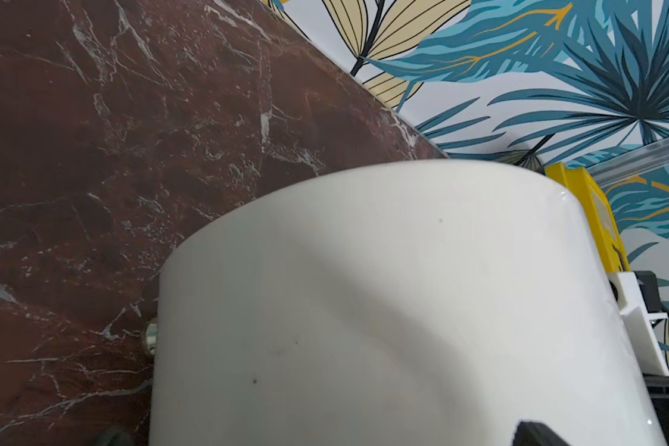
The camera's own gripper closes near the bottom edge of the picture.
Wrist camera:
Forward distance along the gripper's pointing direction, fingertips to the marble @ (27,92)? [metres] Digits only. 0.210
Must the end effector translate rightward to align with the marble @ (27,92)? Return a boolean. False
